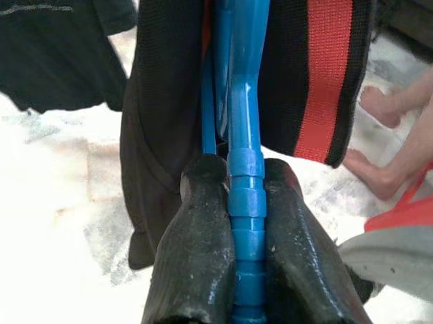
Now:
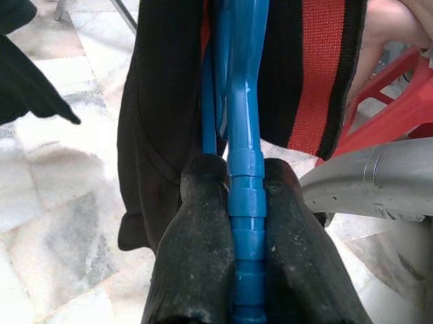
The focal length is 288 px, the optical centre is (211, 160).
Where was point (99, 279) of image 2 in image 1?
[121, 280]
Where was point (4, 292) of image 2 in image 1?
[37, 266]
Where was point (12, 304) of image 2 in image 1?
[40, 279]
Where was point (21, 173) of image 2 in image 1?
[79, 161]
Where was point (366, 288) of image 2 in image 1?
out of view
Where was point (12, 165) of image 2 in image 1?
[74, 151]
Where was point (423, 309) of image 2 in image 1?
out of view
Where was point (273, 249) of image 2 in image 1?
on the gripper
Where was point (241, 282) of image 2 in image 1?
on the gripper
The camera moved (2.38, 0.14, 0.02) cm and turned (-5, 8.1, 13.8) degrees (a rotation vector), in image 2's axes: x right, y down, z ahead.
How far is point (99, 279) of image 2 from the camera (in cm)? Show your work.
In image 1: (121, 280)
Lens distortion: small
Corrected for the turn = (121, 280) rotated by (5, -8.1, -13.8) degrees = (108, 279)
Shift in x = 108 - 99 = 9 px, too small to triangulate
Depth ≈ 73.7 cm
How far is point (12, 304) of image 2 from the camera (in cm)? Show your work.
In image 1: (40, 279)
Lens distortion: small
Corrected for the turn = (40, 279) rotated by (5, -8.1, -13.8) degrees = (22, 304)
Shift in x = 22 - 12 = 10 px
Pixels from centre = 22 - 211 = -189 px
Depth = (focal length * move right - pixels from centre * move ahead) / shift = (288 * 2.38 - (-189) * 0.02) / 10 = (685.44 - (-3.78)) / 10 = 689.22 / 10 = 68.9 cm
